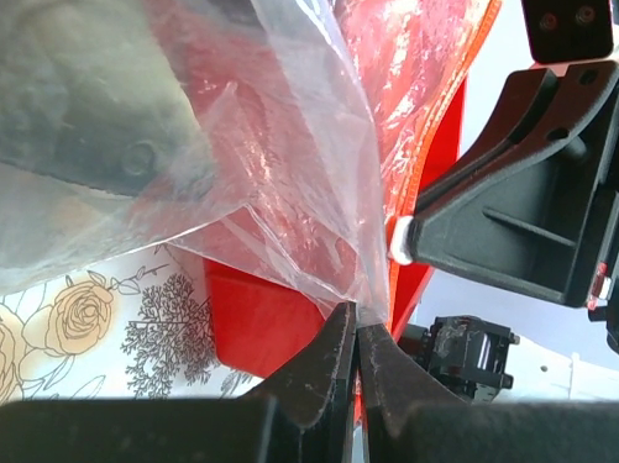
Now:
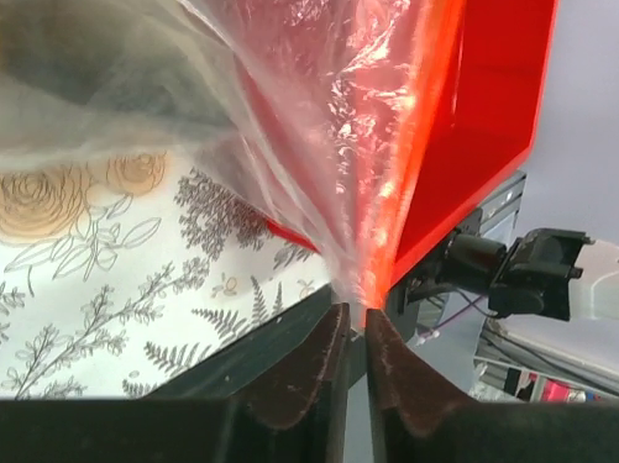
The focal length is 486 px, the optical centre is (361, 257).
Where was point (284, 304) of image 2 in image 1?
hidden
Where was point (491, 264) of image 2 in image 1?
[417, 350]
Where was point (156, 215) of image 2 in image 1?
[100, 372]
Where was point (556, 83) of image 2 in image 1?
hidden
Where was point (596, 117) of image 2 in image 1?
hidden
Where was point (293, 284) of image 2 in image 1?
hidden
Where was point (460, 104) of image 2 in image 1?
hidden
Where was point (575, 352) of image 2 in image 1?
hidden
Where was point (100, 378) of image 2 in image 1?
out of view
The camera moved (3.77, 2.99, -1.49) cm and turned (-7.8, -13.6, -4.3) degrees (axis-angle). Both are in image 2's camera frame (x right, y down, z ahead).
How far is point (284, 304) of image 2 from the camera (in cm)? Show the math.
Same point in image 1: hidden, so can't triangulate
Estimated depth ≈ 32.0 cm
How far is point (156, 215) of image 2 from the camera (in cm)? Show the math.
Same point in image 1: (100, 372)
Lens distortion: small
Without the rotation = (100, 372) rotated by (7.8, 13.6, 4.3) degrees = (233, 283)
Parallax in x = 233 − 156 = 77 px
Pixels from centre = 233 − 361 = -128 px
Depth = (focal length × move right − pixels from centre × move ahead) ÷ parallax = (486 × 3.77 − (-128) × (-1.49)) ÷ 77 = (1832.22 − 190.72) ÷ 77 = 1641.5 ÷ 77 = 21.3 cm
